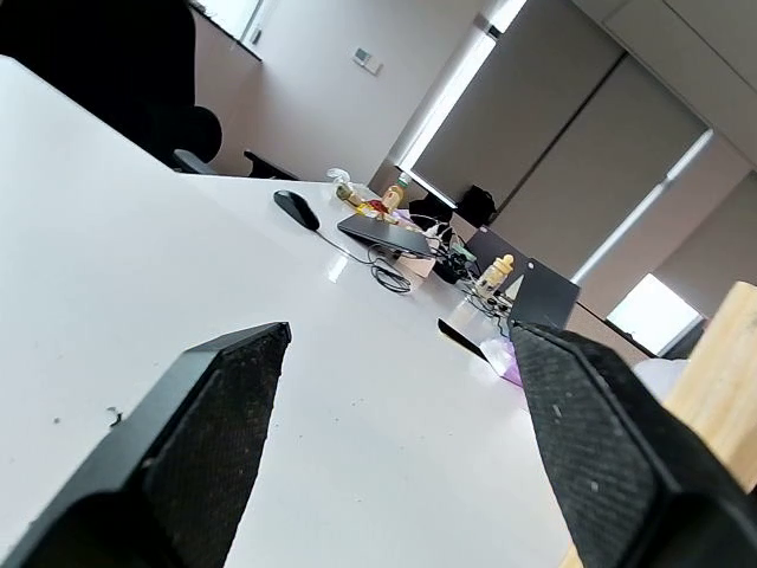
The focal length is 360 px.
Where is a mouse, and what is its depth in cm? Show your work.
Position in the image: (290, 201)
Edge pixels: (278, 191), (318, 225)
Size in pixels = sqrt((318 - 278)^2 + (225 - 191)^2) = 52 px
Actual size: about 9.6 cm
Depth = focal length * actual size / size in pixels = 360 * 9.6 / 52 = 66.5 cm
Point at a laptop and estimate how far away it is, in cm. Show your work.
Position in the image: (371, 231)
Edge pixels: (340, 222), (429, 248)
Size in pixels = sqrt((429 - 340)^2 + (248 - 222)^2) = 93 px
Actual size: about 23.3 cm
Depth = focal length * actual size / size in pixels = 360 * 23.3 / 93 = 90.2 cm
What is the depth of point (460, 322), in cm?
81.8
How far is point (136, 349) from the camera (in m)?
0.227
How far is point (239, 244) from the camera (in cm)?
43.6
